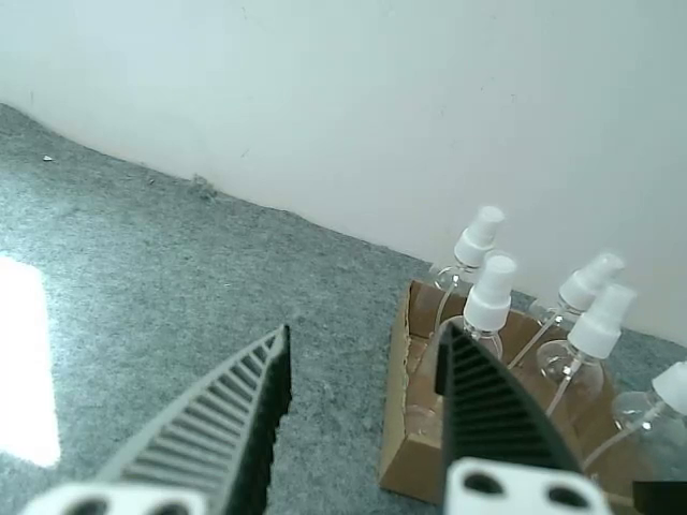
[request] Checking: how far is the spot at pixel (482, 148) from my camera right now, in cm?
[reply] Looks like 48.0 centimetres.
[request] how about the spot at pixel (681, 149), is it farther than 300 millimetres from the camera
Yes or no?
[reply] yes
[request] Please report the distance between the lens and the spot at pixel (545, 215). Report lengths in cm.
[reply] Maybe 49.9 centimetres.
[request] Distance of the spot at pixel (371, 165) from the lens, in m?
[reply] I'd say 0.508 metres.
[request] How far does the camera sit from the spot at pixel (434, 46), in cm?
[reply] I'd estimate 44.0 centimetres.
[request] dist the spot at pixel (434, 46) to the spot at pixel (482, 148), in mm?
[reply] Straight line: 108 millimetres.
